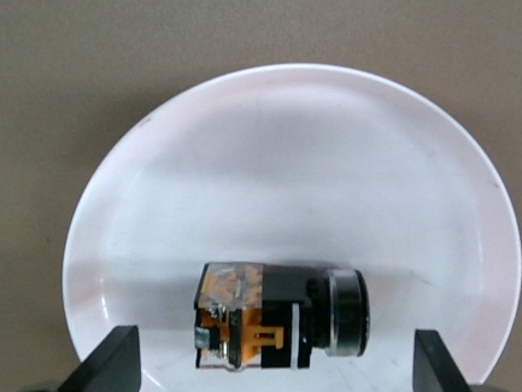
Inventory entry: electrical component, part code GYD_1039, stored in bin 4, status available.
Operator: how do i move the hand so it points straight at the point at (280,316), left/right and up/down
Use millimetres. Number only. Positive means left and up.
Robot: 1, 4
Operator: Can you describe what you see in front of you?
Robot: A round white plate sits on a plain brownish surface. On it lies a small black and orange component with clear plastic at one end and a silver ring near the other. The dark tips of my gripper show at the bottom edge.
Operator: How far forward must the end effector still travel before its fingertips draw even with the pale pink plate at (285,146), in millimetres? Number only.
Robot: 33
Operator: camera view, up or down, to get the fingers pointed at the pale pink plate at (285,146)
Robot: up
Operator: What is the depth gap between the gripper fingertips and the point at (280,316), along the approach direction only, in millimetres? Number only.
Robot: 11
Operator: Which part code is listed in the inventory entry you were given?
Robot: The part code listed is GYD_1039.
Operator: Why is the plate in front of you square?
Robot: It isn't square; it's round.
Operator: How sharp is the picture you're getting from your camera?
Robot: It's a little soft and grainy, but the main shapes are easy to make out.
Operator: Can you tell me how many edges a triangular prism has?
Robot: A triangular prism has nine edges.
